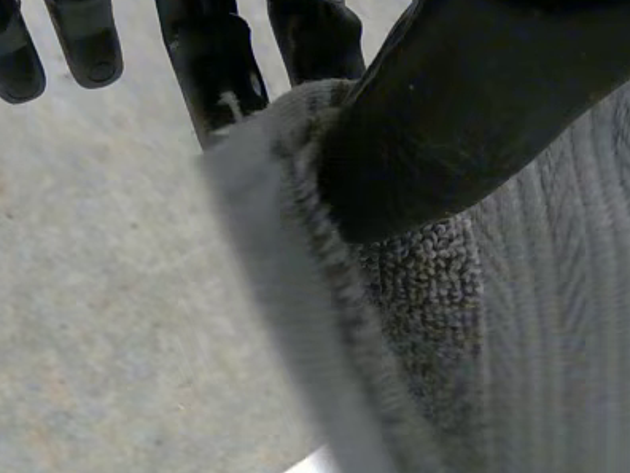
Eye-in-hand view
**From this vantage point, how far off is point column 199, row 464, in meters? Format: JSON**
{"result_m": 0.655}

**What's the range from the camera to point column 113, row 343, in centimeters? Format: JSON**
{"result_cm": 63.3}

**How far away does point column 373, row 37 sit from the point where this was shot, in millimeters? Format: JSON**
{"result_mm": 831}

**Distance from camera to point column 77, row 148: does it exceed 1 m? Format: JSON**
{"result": false}

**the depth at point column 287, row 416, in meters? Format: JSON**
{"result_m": 0.707}

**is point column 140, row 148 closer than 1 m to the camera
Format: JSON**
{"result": true}

